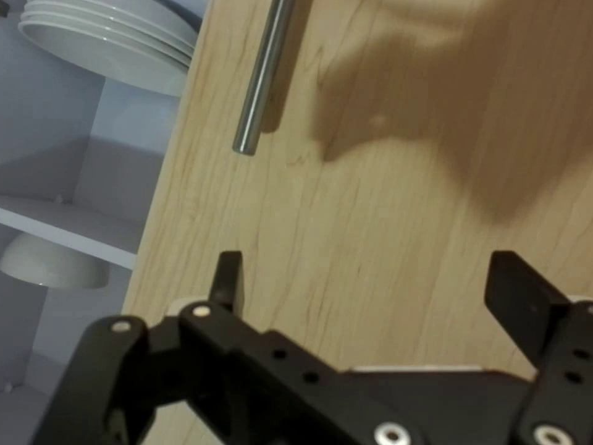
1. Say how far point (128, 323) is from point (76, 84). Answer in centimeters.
69.7
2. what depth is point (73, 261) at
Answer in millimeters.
581
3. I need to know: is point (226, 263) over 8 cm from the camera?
yep
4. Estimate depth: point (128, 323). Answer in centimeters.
10.6
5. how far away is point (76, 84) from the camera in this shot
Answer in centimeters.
68.9
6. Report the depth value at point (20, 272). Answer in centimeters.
55.5
